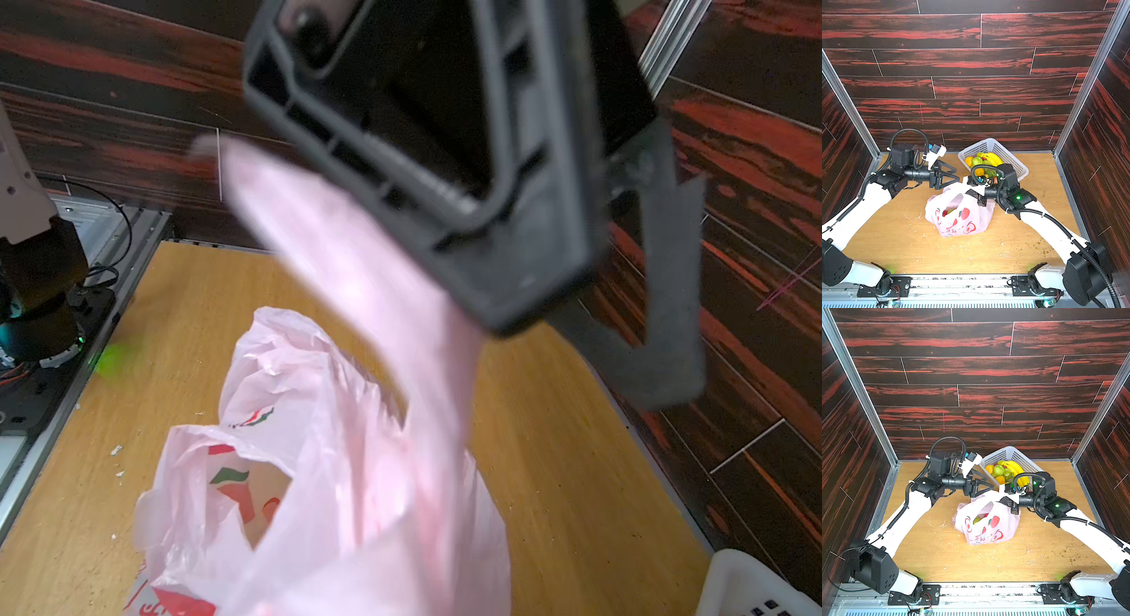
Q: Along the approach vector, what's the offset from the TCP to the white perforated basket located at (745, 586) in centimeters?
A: 13.7
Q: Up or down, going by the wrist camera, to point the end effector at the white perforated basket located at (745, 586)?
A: down
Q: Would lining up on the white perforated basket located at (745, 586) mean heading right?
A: Yes.
